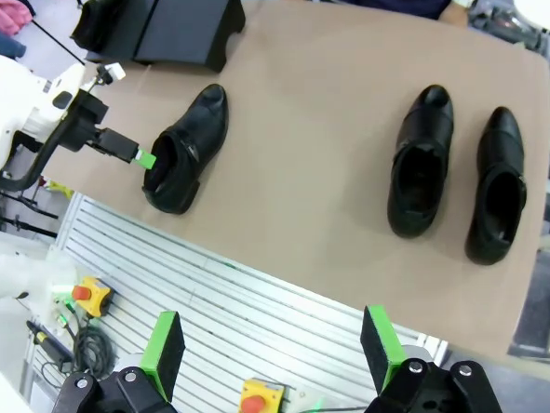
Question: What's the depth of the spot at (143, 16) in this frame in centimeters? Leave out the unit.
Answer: 70.5

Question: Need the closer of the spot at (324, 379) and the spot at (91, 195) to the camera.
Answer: spot at (324, 379)

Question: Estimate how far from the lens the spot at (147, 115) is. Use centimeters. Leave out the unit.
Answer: 72.0

